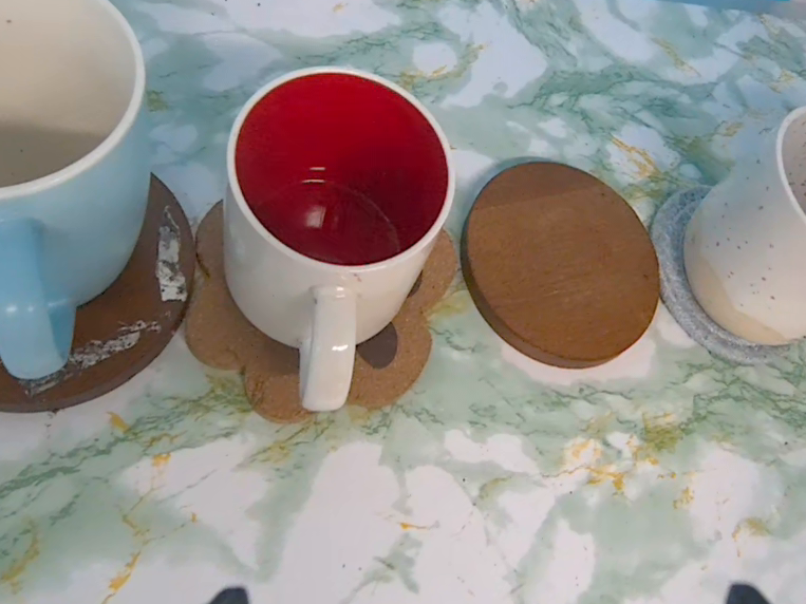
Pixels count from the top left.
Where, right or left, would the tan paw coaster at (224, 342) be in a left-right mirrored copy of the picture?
right
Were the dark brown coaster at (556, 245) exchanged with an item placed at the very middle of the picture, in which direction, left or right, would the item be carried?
right
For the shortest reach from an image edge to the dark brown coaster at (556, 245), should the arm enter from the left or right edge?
right
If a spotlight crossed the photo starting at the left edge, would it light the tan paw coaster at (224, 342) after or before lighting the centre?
before
